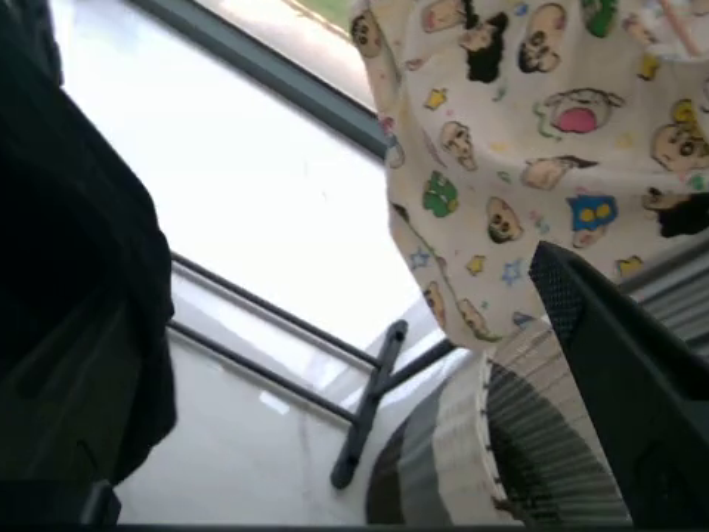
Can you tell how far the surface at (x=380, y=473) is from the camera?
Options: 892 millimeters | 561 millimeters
892 millimeters

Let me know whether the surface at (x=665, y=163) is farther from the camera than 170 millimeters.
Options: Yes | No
Yes

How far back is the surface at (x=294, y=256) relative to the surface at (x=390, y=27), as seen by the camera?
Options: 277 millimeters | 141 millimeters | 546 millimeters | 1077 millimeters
546 millimeters

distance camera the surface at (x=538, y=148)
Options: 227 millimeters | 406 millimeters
406 millimeters

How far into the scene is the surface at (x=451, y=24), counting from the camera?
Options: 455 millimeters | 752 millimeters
455 millimeters

